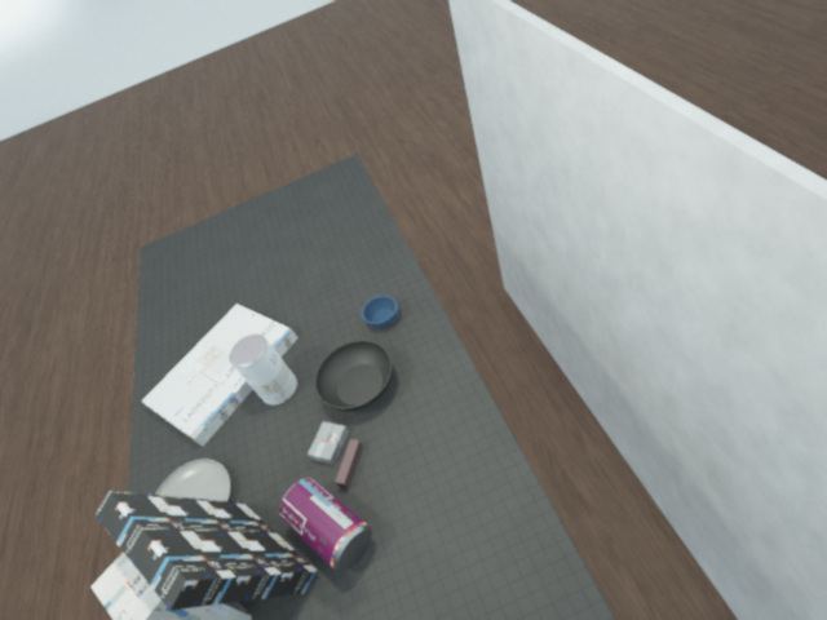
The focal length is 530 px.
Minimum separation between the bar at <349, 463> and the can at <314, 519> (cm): 2
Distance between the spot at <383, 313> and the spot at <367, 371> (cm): 13
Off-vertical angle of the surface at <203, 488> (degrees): 90
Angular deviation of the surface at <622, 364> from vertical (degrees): 0
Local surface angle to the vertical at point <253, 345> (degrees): 90
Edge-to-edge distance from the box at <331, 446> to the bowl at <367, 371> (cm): 2
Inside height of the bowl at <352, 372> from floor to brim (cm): 3
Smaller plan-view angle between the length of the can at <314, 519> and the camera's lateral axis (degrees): 40
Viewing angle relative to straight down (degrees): 43
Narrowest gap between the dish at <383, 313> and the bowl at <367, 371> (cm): 5
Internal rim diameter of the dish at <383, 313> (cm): 6
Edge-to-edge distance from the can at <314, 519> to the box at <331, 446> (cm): 4
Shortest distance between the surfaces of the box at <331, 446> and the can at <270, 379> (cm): 10
